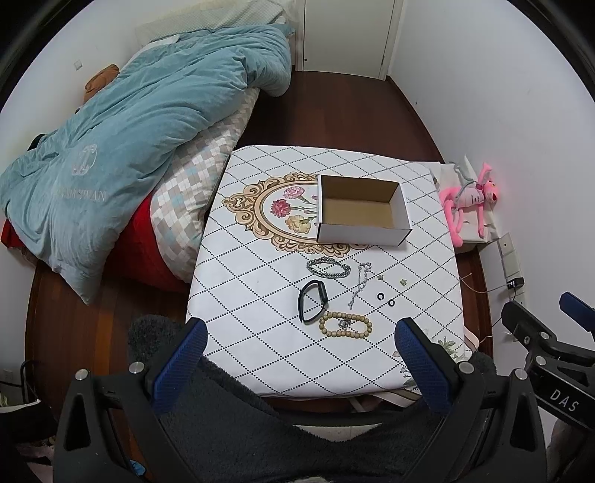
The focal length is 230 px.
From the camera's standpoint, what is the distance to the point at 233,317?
0.392 metres

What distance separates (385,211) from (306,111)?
1.293m

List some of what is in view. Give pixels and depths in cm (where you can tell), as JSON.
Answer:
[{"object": "table", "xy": [238, 297], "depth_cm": 40.8}, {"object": "thin silver chain", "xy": [360, 279]}, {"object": "black band", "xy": [314, 300]}, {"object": "wooden bead bracelet", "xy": [346, 325]}, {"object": "silver chain bracelet", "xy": [328, 267]}, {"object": "blue duvet", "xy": [123, 148], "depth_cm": 35.2}]

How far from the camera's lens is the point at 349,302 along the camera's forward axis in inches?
16.09

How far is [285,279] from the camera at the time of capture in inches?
16.75

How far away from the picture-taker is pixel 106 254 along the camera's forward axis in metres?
0.417

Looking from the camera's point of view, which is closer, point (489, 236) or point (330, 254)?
point (330, 254)

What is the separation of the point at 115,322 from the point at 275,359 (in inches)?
36.78

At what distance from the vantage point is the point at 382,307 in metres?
0.405

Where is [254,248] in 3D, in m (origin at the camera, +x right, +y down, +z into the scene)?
(-0.091, -0.010, 0.452)

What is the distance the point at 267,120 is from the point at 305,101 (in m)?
0.392

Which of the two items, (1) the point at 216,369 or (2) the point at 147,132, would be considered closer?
(1) the point at 216,369

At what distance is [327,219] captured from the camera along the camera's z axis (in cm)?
48.0

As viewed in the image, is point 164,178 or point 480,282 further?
point 480,282

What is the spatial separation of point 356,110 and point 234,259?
1568 millimetres

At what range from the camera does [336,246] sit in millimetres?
457

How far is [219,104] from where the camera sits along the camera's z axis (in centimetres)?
51.5

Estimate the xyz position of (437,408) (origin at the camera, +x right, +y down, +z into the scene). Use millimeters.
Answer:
(52, 59, 60)
